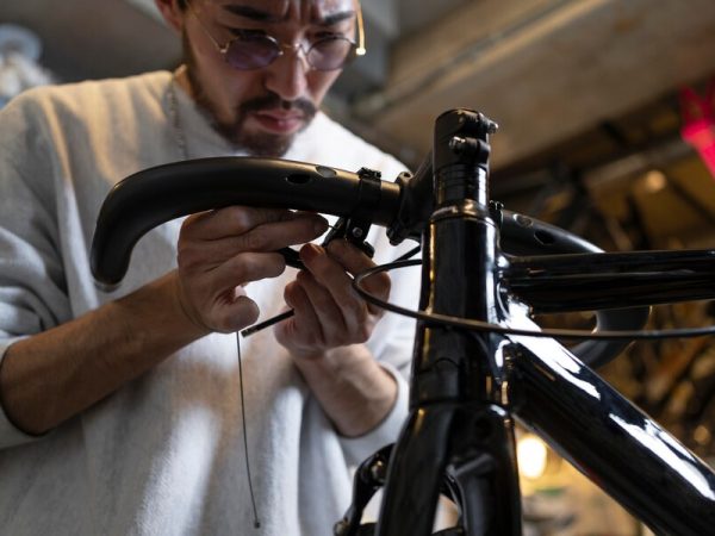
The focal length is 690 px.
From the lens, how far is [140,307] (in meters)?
0.51

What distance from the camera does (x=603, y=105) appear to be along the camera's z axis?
2.04m

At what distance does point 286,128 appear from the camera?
67cm

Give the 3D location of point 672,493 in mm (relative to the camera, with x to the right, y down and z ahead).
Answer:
(125, 89, 272)

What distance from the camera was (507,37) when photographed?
6.05 feet

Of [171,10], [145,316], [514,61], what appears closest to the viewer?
[145,316]

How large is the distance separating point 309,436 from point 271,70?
1.11 ft

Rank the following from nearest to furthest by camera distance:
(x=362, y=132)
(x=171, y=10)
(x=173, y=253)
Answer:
(x=173, y=253), (x=171, y=10), (x=362, y=132)

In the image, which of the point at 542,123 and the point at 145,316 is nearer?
the point at 145,316

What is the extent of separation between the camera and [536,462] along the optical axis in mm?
2459

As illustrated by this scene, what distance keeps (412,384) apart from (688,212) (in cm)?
273

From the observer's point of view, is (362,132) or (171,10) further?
(362,132)

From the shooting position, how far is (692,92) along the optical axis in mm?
1954

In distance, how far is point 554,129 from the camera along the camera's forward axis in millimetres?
2156

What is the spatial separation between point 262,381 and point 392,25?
1632 millimetres

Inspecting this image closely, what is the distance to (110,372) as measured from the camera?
52 cm

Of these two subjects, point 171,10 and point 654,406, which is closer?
point 171,10

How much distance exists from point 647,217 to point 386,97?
4.16ft

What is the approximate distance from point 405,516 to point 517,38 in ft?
5.89

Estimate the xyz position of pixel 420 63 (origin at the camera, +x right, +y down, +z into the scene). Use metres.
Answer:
(0.19, -0.62, 2.09)

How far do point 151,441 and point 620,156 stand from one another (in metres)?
2.13

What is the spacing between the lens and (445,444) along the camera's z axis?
247mm

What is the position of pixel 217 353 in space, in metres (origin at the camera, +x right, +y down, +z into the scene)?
(-0.12, 0.07, 0.59)
